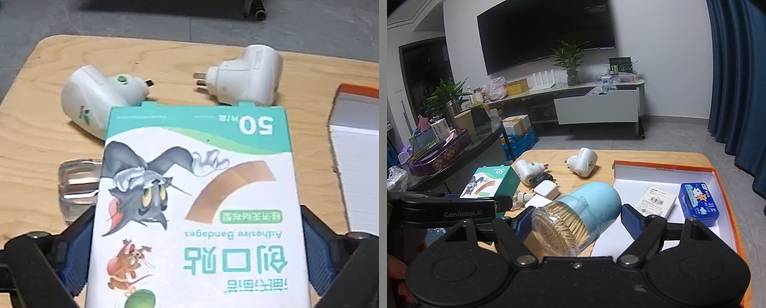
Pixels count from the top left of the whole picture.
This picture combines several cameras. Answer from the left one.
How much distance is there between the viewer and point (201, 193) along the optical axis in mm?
140

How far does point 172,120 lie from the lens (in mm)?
157

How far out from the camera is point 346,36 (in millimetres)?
1360

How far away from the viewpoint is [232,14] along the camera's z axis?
1370 mm

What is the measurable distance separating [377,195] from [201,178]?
24.8 cm

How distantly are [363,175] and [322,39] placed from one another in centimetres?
109.0

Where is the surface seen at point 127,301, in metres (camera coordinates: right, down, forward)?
(-0.019, 0.045, 0.120)

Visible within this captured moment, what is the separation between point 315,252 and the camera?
12.4 centimetres

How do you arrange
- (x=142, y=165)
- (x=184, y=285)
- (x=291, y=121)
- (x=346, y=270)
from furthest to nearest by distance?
(x=291, y=121) → (x=142, y=165) → (x=184, y=285) → (x=346, y=270)

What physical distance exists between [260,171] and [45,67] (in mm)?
352

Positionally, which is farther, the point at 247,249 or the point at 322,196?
the point at 322,196

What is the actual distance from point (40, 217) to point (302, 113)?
0.874 feet

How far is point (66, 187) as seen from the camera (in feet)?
0.94

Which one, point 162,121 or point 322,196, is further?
point 322,196

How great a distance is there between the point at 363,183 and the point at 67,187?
0.799 ft

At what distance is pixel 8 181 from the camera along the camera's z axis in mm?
314

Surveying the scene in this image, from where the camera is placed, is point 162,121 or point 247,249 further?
point 162,121

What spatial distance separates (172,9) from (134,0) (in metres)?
0.15

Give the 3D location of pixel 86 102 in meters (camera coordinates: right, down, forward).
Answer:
(-0.084, -0.041, 0.331)

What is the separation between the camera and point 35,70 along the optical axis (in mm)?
423

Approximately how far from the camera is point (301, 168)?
35.2 cm

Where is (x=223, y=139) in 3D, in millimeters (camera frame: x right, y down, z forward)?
(12, -5, 152)

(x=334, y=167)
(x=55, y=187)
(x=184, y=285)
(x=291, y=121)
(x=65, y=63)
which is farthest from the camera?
(x=65, y=63)
